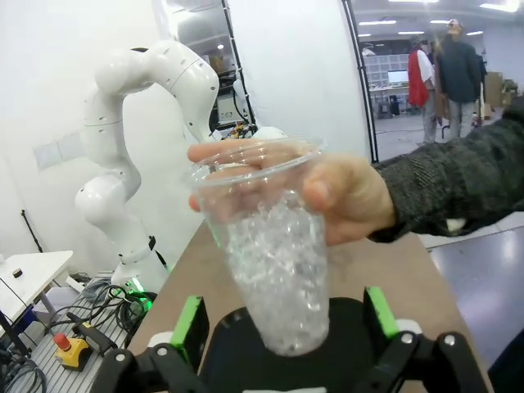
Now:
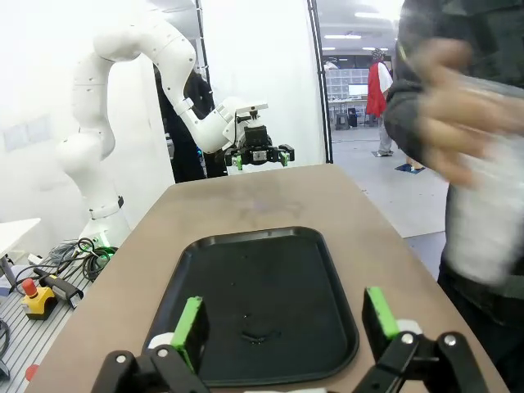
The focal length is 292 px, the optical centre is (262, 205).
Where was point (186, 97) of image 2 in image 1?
[212, 131]
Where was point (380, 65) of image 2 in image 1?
[419, 52]
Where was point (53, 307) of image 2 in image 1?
[88, 357]
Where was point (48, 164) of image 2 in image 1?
[83, 181]
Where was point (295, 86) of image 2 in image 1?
[335, 83]
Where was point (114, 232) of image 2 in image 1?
[147, 276]
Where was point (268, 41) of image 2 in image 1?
[302, 37]
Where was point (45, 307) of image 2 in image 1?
[79, 359]
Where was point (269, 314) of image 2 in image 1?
out of view
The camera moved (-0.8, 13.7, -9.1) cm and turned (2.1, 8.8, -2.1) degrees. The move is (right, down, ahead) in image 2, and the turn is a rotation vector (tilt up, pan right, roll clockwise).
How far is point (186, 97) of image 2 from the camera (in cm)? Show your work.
Match in image 1: (212, 131)
Lens distortion: too large to triangulate
Estimated depth ≈ 73.7 cm
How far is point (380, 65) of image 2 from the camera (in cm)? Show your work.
Match in image 1: (419, 52)
Lens distortion: too large to triangulate
Estimated depth ≈ 407.3 cm
